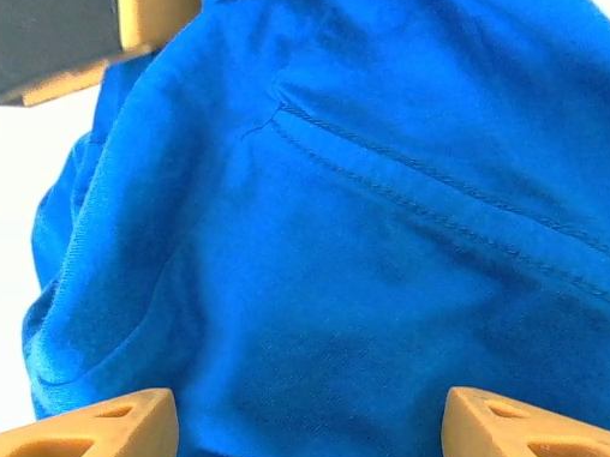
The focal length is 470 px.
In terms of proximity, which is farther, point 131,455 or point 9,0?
point 9,0

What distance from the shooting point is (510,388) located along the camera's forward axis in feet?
0.332

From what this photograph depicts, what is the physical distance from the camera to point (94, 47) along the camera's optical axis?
0.384 feet

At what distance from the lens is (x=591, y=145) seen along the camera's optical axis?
102 mm

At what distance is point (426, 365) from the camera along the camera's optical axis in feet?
0.343

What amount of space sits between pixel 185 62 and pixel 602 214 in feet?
0.333

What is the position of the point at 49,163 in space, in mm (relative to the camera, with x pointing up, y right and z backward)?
(43, -170, -315)

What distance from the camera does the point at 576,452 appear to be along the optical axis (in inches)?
2.78

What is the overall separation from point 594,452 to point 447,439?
29mm

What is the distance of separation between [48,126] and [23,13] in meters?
0.236

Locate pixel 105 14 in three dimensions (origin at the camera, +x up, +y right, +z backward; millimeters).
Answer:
(52, -49, -116)

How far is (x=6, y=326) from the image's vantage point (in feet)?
1.071

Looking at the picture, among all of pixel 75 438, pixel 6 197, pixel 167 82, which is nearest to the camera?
pixel 75 438

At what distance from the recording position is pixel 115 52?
4.68 inches

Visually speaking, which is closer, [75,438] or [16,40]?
[75,438]

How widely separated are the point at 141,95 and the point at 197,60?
17mm

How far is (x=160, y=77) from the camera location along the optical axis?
11.6 centimetres
